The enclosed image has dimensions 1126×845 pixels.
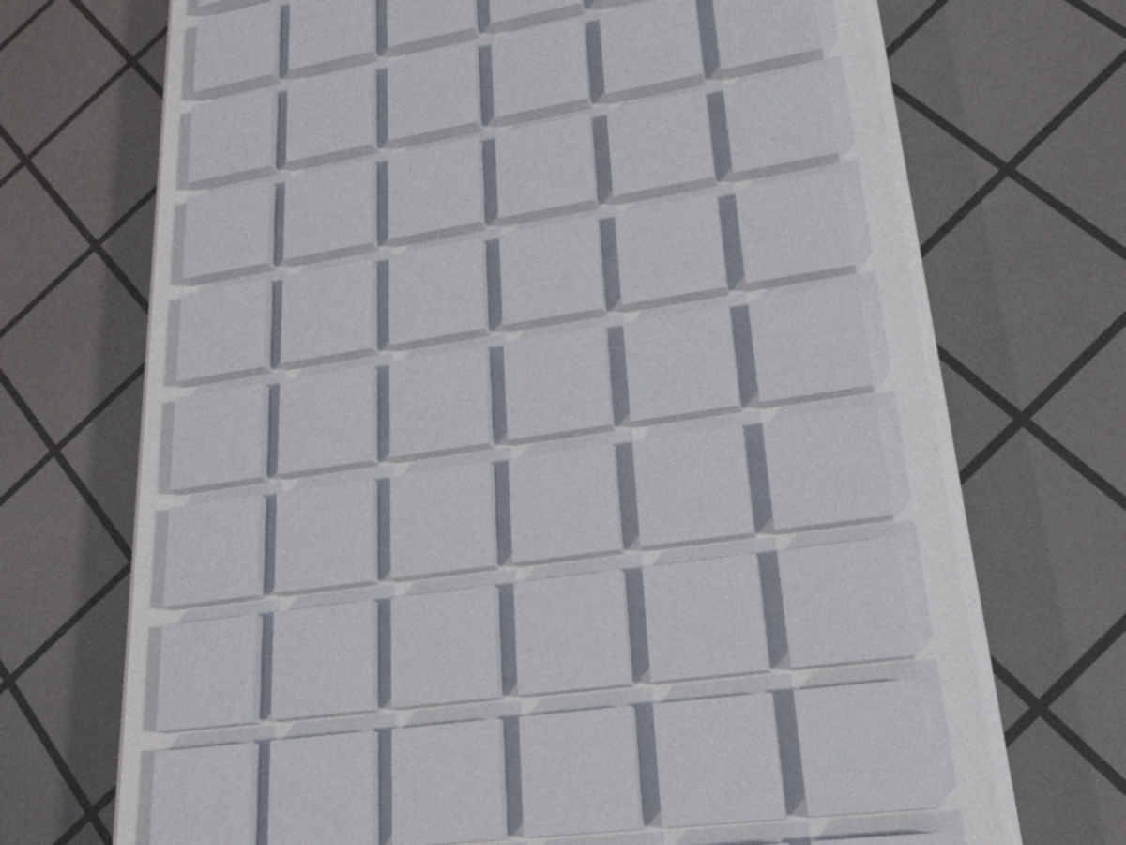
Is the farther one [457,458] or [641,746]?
[457,458]

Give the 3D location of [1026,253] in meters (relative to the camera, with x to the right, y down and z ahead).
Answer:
(0.071, -0.026, 0.199)

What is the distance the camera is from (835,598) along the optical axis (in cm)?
17.3

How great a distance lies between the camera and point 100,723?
0.708 feet

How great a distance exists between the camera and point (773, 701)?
17.2 centimetres

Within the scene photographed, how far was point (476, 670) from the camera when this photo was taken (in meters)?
0.183

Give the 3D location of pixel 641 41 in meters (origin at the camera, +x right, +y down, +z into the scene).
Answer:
(0.013, -0.062, 0.211)

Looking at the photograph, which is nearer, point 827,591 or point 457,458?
point 827,591

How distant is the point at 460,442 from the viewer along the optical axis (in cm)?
19.6

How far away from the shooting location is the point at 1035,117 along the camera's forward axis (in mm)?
206

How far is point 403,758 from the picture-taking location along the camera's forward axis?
0.596 ft

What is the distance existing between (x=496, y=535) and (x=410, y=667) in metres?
0.023

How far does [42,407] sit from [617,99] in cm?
12.1

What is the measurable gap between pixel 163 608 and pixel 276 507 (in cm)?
2.4

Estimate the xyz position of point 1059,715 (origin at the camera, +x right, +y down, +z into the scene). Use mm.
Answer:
(68, 40, 176)

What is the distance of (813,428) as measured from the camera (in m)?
0.181

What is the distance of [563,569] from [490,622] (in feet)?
0.043

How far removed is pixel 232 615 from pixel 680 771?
0.245ft

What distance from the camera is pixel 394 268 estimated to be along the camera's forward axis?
20.9cm

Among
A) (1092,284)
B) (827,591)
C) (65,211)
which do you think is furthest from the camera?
(65,211)

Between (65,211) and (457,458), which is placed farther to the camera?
(65,211)

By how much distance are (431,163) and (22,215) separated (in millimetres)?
97

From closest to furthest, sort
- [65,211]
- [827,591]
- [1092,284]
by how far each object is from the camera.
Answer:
[827,591]
[1092,284]
[65,211]
